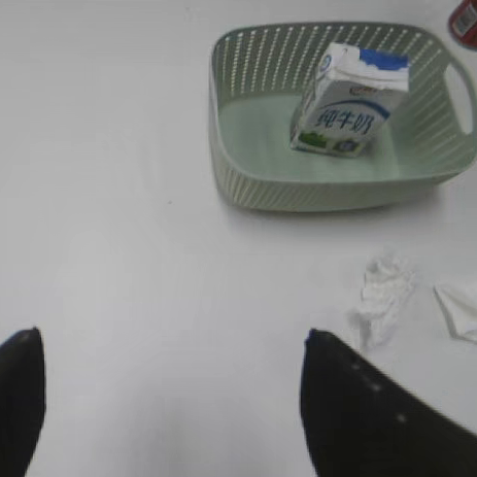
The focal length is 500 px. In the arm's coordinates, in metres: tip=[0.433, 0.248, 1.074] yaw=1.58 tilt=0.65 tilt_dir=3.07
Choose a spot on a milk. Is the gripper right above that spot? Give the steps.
Milk: at (345, 101)
Where the gripper would land: (142, 381)
Offset right in the picture ≈ 0.159 m
Offset up in the picture ≈ 0.224 m
Picture right, in the arm's axes = (cos(yaw), sin(yaw)) = (cos(1.58), sin(1.58)) = (-0.009, 1.000)
Picture up, in the arm's axes = (-sin(yaw), cos(yaw)) = (-1.000, -0.009)
Move = offset right · picture right + offset up · picture up = 0.159 · (-0.009, 1.000) + 0.224 · (-1.000, -0.009) = (-0.225, 0.157) m
Target = tip + move = (0.433, 0.248) + (-0.225, 0.157) = (0.208, 0.405) m
Distance to move = √((-0.225)² + 0.157²) = 0.274 m
Lined up (within 0.02 m)? 0.274 ≥ 0.02, so no
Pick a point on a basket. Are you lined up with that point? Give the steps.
Basket: at (326, 191)
Where the gripper would land: (142, 381)
Offset right in the picture ≈ 0.140 m
Offset up in the picture ≈ 0.148 m
Picture right, in the arm's axes = (cos(yaw), sin(yaw)) = (cos(1.58), sin(1.58)) = (-0.009, 1.000)
Picture up, in the arm's axes = (-sin(yaw), cos(yaw)) = (-1.000, -0.009)
Move = offset right · picture right + offset up · picture up = 0.140 · (-0.009, 1.000) + 0.148 · (-1.000, -0.009) = (-0.149, 0.139) m
Target = tip + move = (0.433, 0.248) + (-0.149, 0.139) = (0.284, 0.387) m
Distance to move = √((-0.149)² + 0.139²) = 0.204 m
Lined up (within 0.02 m)? 0.204 ≥ 0.02, so no
